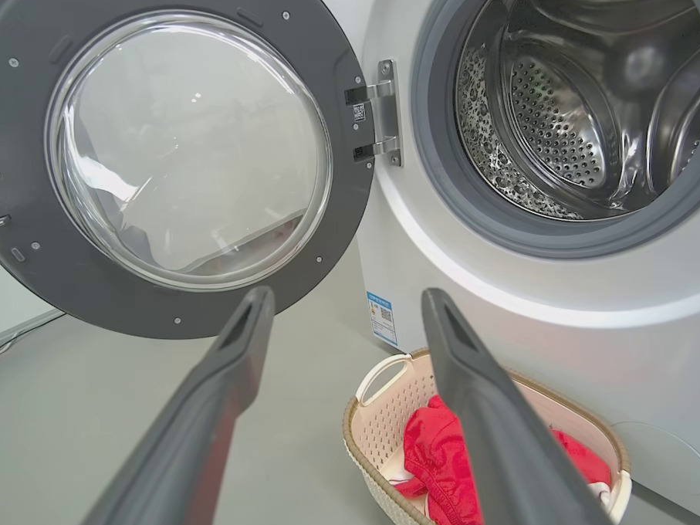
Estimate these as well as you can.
Along the viewing direction, how far away is the bare steel drum at (572, 103)? Measure in centimeters.
Answer: About 66.5 centimeters.
Please tell me whether the spot at pixel (49, 154) or the spot at pixel (477, 313) is farther from the camera.
Answer: The spot at pixel (477, 313), it's more distant.
depth check: the spot at pixel (287, 453) vs the spot at pixel (157, 119), which is farther
Answer: Looks like the spot at pixel (287, 453).
Find the distance between the spot at pixel (617, 53) and the camera. Measure in centimeters.
Answer: 59.1 centimeters, roughly.
How far does the camera sit from the spot at pixel (485, 121)? Measure in centimeters.
Answer: The camera is 75.9 centimeters from the spot at pixel (485, 121).
